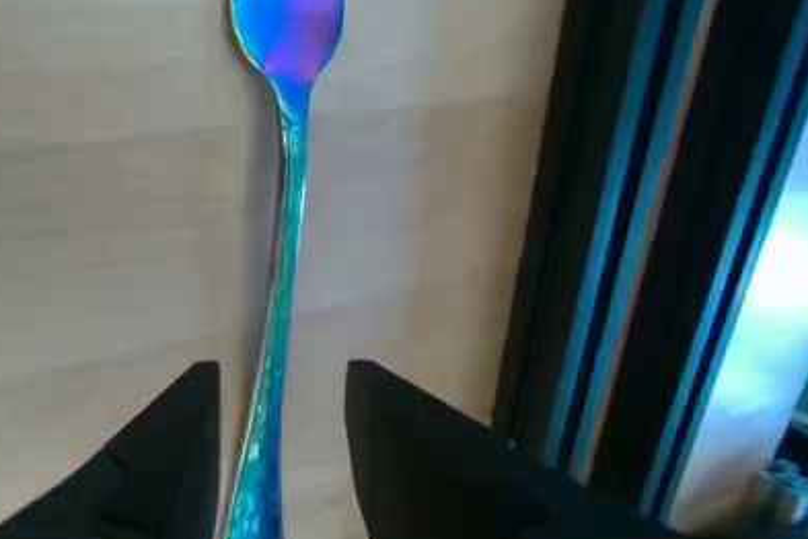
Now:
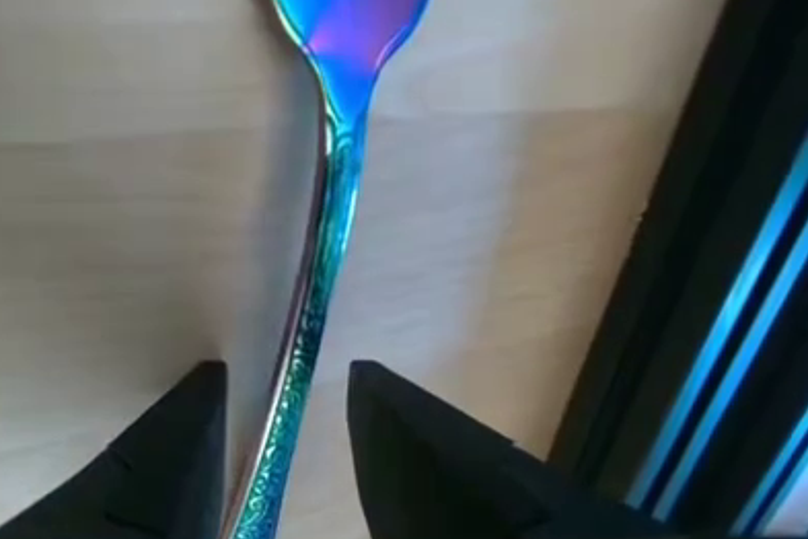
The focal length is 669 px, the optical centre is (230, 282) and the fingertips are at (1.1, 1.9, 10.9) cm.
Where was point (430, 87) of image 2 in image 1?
[353, 87]
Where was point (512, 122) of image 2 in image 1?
[418, 113]
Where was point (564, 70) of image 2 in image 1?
[450, 75]
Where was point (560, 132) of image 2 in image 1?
[455, 120]
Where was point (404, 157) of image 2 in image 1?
[338, 146]
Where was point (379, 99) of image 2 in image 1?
[315, 102]
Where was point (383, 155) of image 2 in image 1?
[325, 141]
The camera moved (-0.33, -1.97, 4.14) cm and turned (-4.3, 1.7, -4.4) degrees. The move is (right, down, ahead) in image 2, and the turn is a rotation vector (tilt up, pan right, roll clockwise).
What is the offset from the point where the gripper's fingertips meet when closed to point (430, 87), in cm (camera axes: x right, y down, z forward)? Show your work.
In image 1: (353, 87)
Lens distortion: small
Without the rotation = (353, 87) rotated by (4.3, -1.7, 4.4) degrees = (352, 42)
Parallax in x = 352 - 430 = -78 px
Pixels from centre = 352 - 230 = 122 px
Depth = (focal length * move right - pixels from centre * move ahead) / parallax = (669 * (-0.33) - 122 * 4.14) / (-78) = (-220.77 - 505.08) / (-78) = -725.85 / (-78) = 9.3 cm
Right of the camera = (x - centre x) * depth / focal length = (430 - 230) * 9.3 / 669 = 2.8 cm
Down from the camera = (y - centre y) * depth / focal length = (87 - 282) * 9.3 / 669 = -2.7 cm
From the fingertips = (right, down, depth) - fingertips = (2.8, -2.7, 9.3) - (1.1, 1.9, 10.9) = (1.7, -4.6, -1.6) cm
Is that point where the fingertips would close? no
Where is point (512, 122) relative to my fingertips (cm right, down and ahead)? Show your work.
In image 1: (418, 113)
Lens distortion: small
Without the rotation = (418, 113) rotated by (4.3, -1.7, 4.4) degrees = (415, 75)
Parallax in x = 415 - 512 = -97 px
Pixels from centre = 415 - 230 = 185 px
Depth = (focal length * move right - pixels from centre * move ahead) / parallax = (669 * (-0.33) - 185 * 4.14) / (-97) = (-220.77 - 765.9) / (-97) = -986.67 / (-97) = 10.2 cm
Right of the camera = (x - centre x) * depth / focal length = (512 - 230) * 10.2 / 669 = 4.3 cm
Down from the camera = (y - centre y) * depth / focal length = (122 - 282) * 10.2 / 669 = -2.4 cm
From the fingertips = (right, down, depth) - fingertips = (4.3, -2.4, 10.2) - (1.1, 1.9, 10.9) = (3.2, -4.3, -0.7) cm
Is that point where the fingertips would close? no
